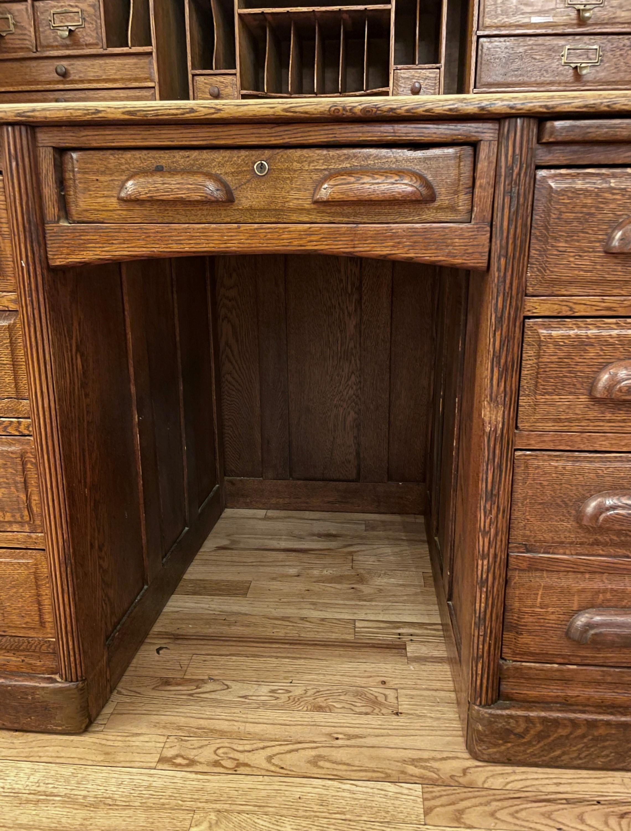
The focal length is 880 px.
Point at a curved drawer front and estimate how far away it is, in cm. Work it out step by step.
Position in the image: (269, 184)
Edges: (66, 187), (472, 184)
Span in the image = sqrt((472 - 66)^2 + (187 - 184)^2) = 406 px
True span ≈ 46.6 cm
Depth = focal length * true span / span in the image = 880 * 46.6 / 406 = 101.0 cm
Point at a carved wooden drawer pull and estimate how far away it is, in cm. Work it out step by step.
Position in the image: (374, 187)
Edges: (315, 189), (432, 186)
Span in the image = sqrt((432 - 315)^2 + (189 - 186)^2) = 117 px
True span ≈ 13.3 cm
Depth = focal length * true span / span in the image = 880 * 13.3 / 117 = 100.0 cm
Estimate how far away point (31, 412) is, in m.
1.083
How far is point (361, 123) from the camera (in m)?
0.989
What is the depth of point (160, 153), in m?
1.017
